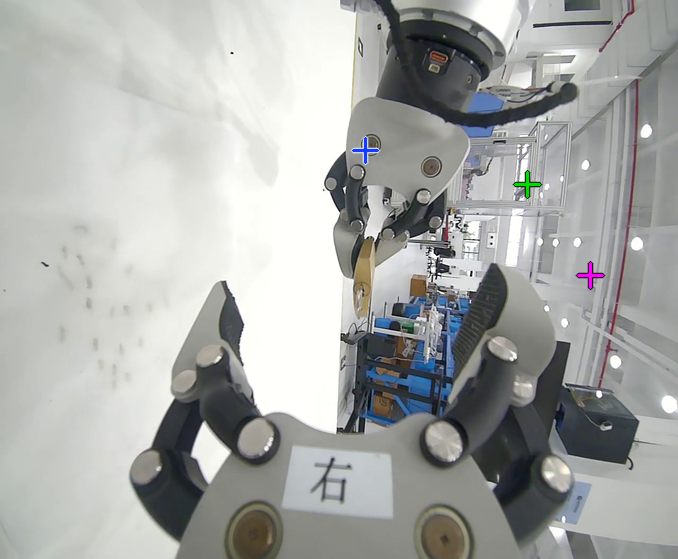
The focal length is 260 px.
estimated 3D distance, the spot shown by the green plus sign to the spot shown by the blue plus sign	355 cm
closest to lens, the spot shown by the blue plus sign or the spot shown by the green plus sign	The spot shown by the blue plus sign
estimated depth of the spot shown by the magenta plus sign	459 cm
